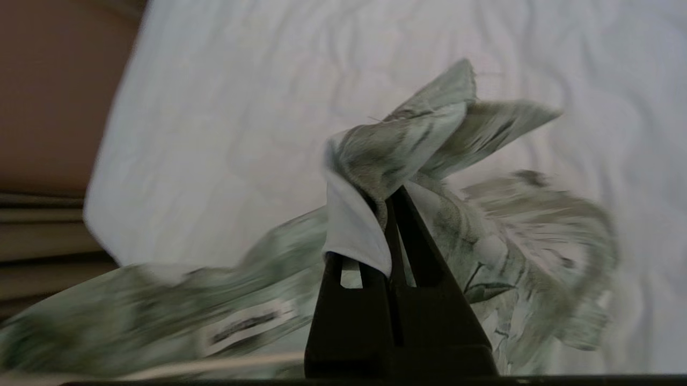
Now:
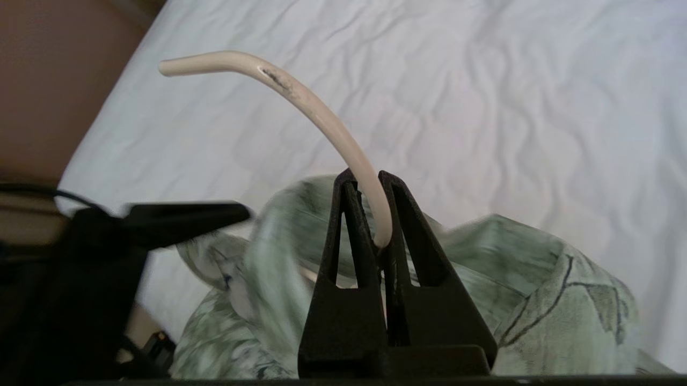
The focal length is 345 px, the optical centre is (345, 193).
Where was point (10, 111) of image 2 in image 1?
[56, 132]
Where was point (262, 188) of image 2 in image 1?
[258, 199]
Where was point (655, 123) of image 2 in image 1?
out of view
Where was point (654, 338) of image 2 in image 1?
out of view
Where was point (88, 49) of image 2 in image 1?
[111, 59]
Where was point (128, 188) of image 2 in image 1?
[139, 207]
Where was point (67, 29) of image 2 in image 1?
[88, 44]
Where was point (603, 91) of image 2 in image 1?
[674, 27]
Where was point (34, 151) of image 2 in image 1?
[84, 166]
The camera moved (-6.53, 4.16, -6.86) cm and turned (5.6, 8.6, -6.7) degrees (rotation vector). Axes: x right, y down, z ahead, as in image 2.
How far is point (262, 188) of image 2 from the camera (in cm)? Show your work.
In image 1: (258, 199)
Lens distortion: small
Corrected for the turn = (258, 199) rotated by (-5.6, -8.6, 6.7) degrees = (198, 220)
Parallax in x = 198 − 262 = -64 px
Pixels from centre = 198 − 345 = -147 px
Depth = (focal length × move right − pixels from centre × move ahead) ÷ parallax = (345 × (-6.53) − (-147) × (-6.86)) ÷ (-64) = (-2252.85 − 1008.42) ÷ (-64) = -3261.27 ÷ (-64) = 51.0 cm
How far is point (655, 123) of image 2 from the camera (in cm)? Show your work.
In image 1: out of view, so can't triangulate
Depth by eye ≈ 36.3 cm
